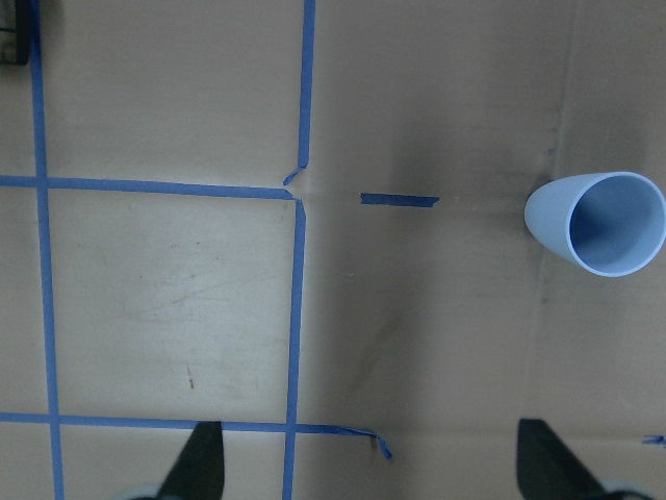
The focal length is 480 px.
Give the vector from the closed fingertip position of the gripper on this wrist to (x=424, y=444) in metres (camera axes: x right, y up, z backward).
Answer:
(0.078, -0.145, -0.342)

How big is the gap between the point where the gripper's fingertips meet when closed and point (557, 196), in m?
0.302

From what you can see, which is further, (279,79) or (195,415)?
(195,415)

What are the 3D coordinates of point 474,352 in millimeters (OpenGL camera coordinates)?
(137, -104, -485)

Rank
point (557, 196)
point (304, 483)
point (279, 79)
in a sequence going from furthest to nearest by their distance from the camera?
point (304, 483)
point (279, 79)
point (557, 196)

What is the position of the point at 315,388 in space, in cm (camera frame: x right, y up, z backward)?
(-2.2, -14.0, -48.8)

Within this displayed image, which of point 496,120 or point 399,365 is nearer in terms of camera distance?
point 496,120

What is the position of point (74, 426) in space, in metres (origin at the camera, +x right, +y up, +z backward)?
(-0.268, -0.181, -0.489)

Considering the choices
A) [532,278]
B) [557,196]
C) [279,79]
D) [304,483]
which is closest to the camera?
[557,196]

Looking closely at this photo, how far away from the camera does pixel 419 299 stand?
0.474m

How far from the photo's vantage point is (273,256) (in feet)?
1.517

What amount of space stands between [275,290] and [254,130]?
0.497 feet

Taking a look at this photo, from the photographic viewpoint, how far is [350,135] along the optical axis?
1.455ft

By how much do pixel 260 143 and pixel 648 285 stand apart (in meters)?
0.405

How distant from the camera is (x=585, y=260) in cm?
41.0

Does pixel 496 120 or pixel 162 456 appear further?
pixel 162 456

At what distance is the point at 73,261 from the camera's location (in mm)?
458

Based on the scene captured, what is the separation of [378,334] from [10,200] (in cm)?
37.0

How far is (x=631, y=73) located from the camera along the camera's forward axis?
43.9 cm

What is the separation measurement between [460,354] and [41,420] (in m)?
0.430

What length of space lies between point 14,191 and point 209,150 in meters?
0.186

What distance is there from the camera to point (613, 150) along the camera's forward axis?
45.2 centimetres

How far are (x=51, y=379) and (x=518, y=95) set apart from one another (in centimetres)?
52.8

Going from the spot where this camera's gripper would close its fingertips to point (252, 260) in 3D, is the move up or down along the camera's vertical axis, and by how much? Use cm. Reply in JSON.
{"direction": "up", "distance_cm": 4.7}

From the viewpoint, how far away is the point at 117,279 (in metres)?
0.463

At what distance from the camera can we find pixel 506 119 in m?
0.444

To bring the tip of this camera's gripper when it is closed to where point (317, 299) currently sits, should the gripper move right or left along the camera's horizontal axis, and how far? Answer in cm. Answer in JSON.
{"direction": "left", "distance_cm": 3.1}
